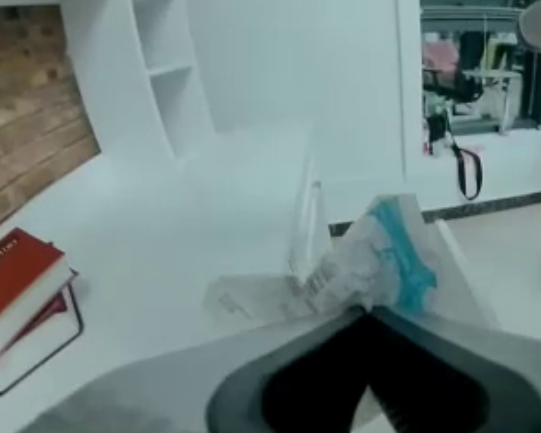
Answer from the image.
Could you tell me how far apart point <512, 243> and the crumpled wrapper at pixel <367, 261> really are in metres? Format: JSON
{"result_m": 1.505}
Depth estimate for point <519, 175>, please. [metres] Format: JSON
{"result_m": 1.131}
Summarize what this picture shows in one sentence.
A gripper with dark, hollow fingers is at a crumpled clear and blue plastic wrapper over a white surface, with red books to the left and a window-like opening at the upper right.
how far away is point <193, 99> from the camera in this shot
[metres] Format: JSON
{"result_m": 0.909}
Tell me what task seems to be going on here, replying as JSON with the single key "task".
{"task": "picking up or moving a crumpled plastic wrapper with a gripper"}
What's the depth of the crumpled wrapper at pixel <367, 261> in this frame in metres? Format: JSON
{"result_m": 0.111}
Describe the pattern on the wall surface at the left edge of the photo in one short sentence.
It has a brown brick pattern with uneven tones.
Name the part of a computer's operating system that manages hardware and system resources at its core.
The kernel
